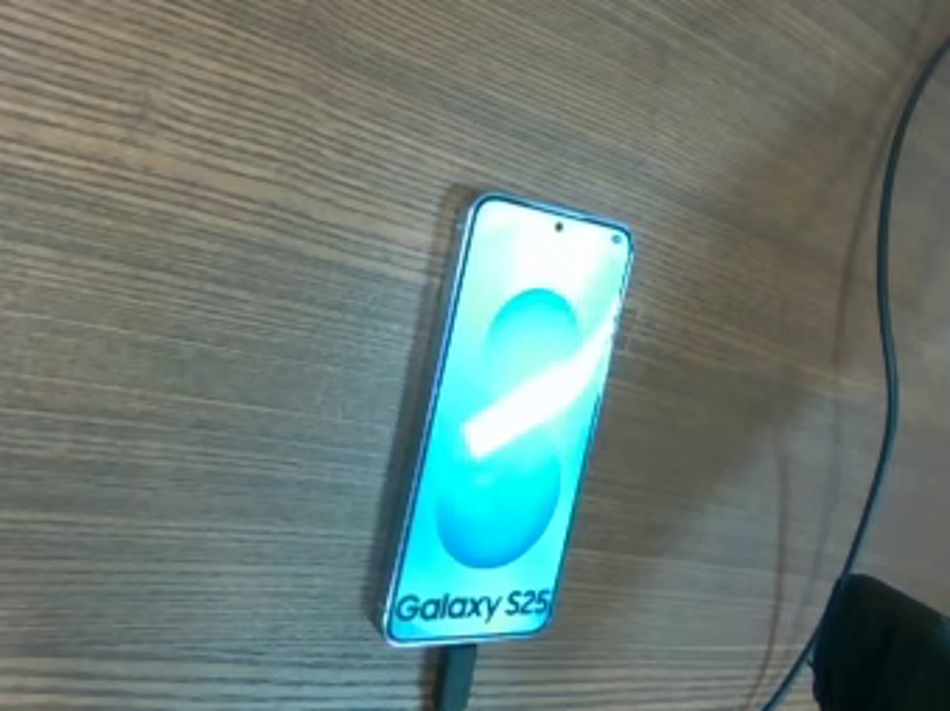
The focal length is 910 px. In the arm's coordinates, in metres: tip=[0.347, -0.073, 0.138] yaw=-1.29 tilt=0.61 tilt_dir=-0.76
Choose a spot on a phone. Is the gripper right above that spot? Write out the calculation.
Phone: pixel (539, 281)
Where the gripper would land: (65, 349)
Gap right in the image ≈ 0.145 m
Gap up in the image ≈ 0.008 m
Image right, in the arm's axes = (cos(yaw), sin(yaw)) = (cos(-1.29), sin(-1.29)) = (0.277, -0.961)
Image up, in the arm's axes = (-sin(yaw), cos(yaw)) = (0.961, 0.277)
Move = gap right × image right + gap up × image up = 0.145 × (0.277, -0.961) + 0.008 × (0.961, 0.277) = (0.048, -0.137) m
Target = tip + move = (0.347, -0.073) + (0.048, -0.137) = (0.395, -0.210) m
Length of the move = √(0.048² + (-0.137)²) = 0.145 m
Lined up (within 0.02 m)? 0.145 ≥ 0.02, so no
